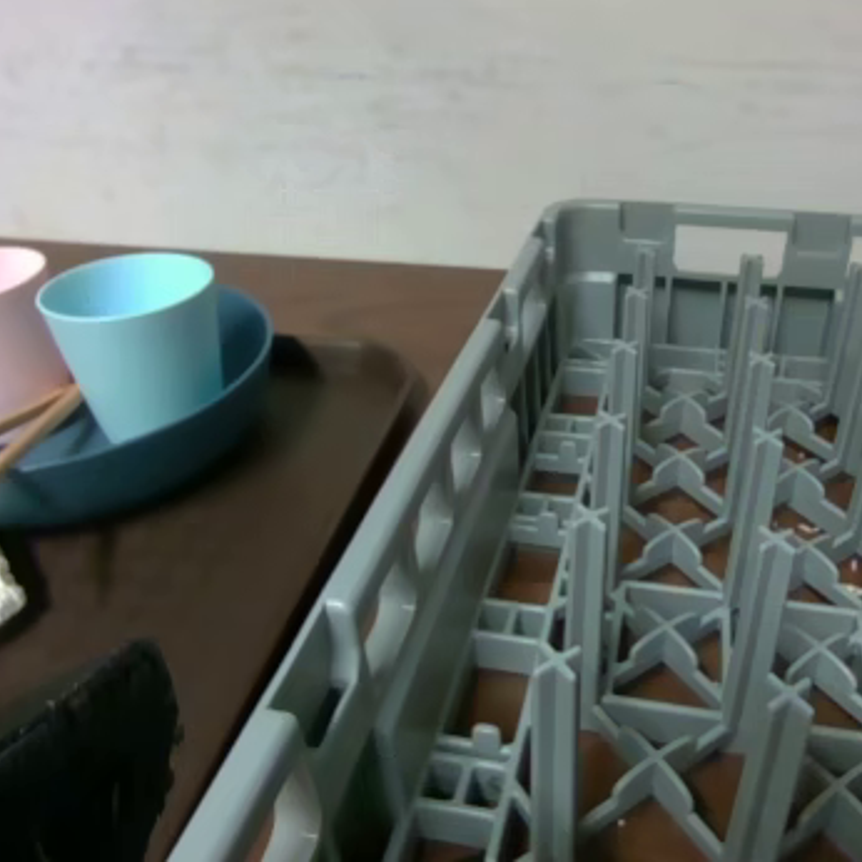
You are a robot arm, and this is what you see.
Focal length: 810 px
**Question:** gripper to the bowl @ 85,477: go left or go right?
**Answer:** Left

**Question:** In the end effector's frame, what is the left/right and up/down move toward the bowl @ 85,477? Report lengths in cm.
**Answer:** 19.7 centimeters to the left, 9.4 centimeters down

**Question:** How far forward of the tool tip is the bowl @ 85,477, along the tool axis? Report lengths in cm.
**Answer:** 22.2 centimeters

